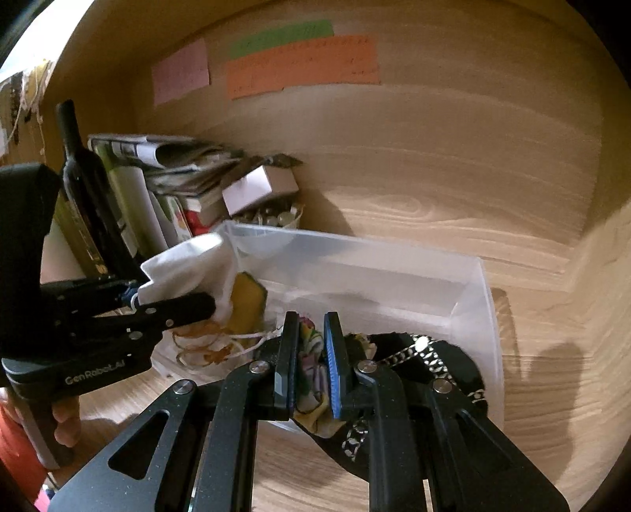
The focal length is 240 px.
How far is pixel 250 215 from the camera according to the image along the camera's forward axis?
0.291 m

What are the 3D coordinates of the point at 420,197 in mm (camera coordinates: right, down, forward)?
(136, -77, 268)

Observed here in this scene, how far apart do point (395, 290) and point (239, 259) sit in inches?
6.90

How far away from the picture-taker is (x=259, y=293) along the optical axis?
0.637 ft

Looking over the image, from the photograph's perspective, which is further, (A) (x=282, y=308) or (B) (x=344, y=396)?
(A) (x=282, y=308)

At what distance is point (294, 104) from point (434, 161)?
180mm

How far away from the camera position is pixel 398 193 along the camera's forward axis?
27.7 centimetres

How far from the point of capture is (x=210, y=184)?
26.9cm

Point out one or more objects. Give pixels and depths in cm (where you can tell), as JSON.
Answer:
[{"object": "floral cloth", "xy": [312, 369], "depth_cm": 9.0}, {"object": "bin", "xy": [485, 314], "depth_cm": 12.8}, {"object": "dark wine bottle", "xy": [82, 190]}]

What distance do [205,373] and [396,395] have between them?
138 mm

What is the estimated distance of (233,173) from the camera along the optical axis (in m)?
0.261

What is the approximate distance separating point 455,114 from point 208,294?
29.1cm

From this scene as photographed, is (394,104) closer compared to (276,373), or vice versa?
(276,373)

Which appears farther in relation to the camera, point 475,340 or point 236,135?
point 236,135

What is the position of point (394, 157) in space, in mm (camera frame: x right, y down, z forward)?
(99, -119, 252)

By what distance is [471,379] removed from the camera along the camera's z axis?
0.088 meters

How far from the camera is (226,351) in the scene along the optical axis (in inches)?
6.12

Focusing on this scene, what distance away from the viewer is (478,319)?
5.40 inches
